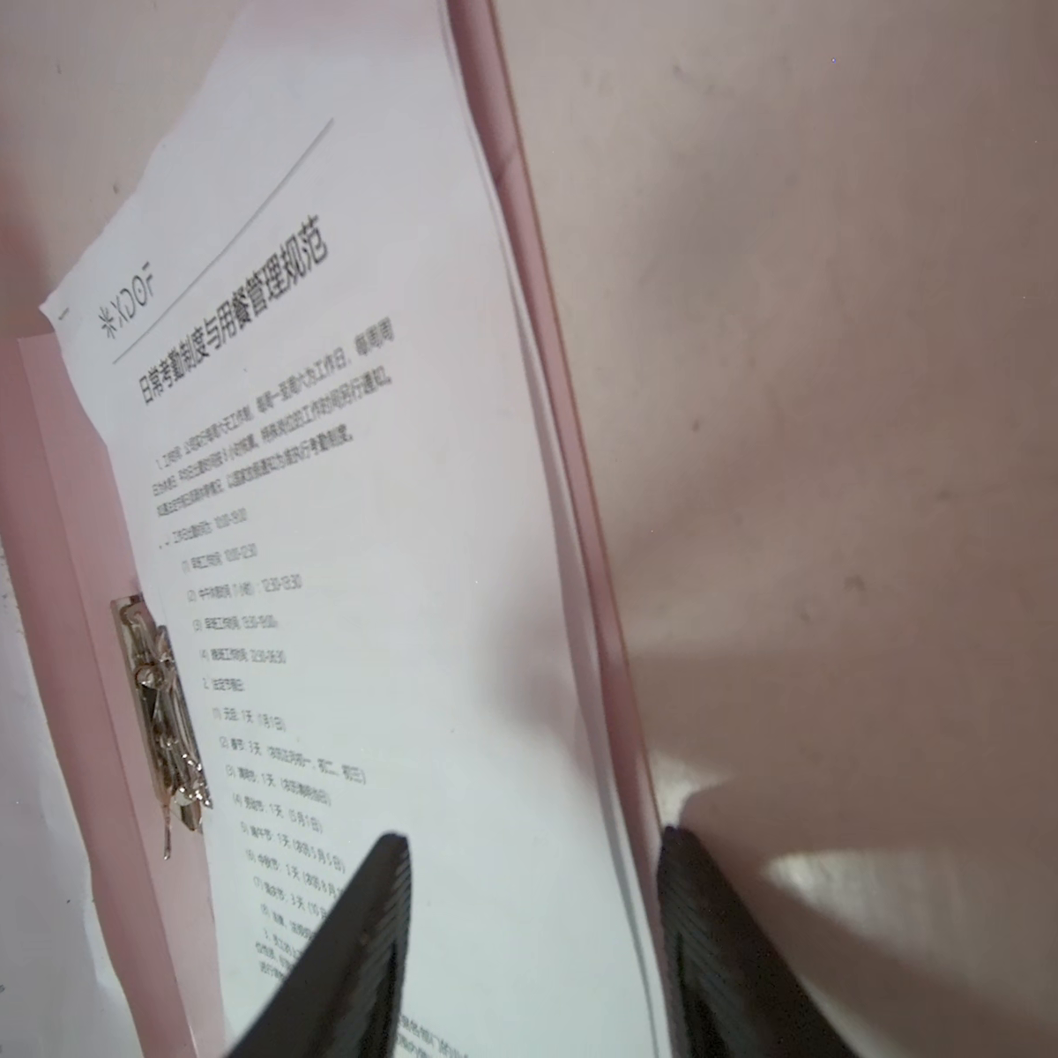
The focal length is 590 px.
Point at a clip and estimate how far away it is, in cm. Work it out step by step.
Position in the image: (160, 715)
Opposite edges: (138, 595), (187, 828)
Size in the image = √((187 - 138)² + (828 - 595)²) = 238 px
True size ≈ 8.8 cm
Depth = focal length · true size / size in the image = 590 · 8.8 / 238 = 21.8 cm
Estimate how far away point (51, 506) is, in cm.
23.2
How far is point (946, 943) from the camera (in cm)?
7.3
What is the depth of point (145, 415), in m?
0.198
